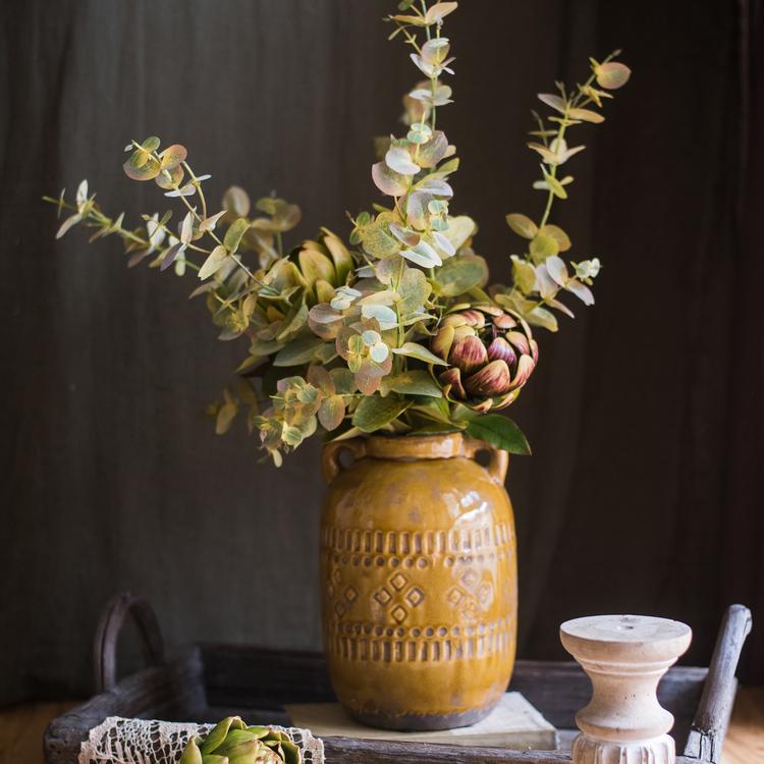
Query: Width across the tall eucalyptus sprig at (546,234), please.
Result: 0.08 m
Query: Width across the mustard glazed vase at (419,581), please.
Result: 0.15 m
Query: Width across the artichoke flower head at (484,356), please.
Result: 0.08 m
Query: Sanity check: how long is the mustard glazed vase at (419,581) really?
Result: 0.23 m
